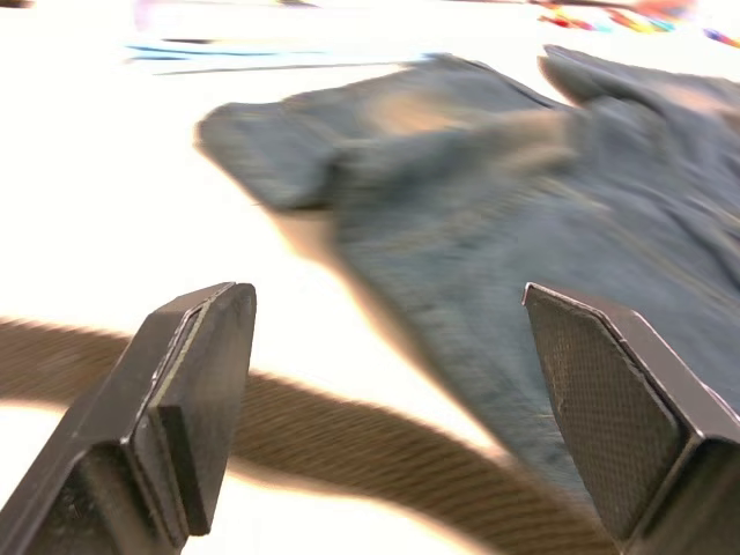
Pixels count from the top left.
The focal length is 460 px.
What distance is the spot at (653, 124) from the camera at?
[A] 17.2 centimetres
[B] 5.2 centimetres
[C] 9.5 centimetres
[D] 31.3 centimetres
D
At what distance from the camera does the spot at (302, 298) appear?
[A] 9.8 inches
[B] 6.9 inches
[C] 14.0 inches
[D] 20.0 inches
B
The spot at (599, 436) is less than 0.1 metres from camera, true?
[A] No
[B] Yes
B
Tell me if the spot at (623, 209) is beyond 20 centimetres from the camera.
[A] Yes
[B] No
A
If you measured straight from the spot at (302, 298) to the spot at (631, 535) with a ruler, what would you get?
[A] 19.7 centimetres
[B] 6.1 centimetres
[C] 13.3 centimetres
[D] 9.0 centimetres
C
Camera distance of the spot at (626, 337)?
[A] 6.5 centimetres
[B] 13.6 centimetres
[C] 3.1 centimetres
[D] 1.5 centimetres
A
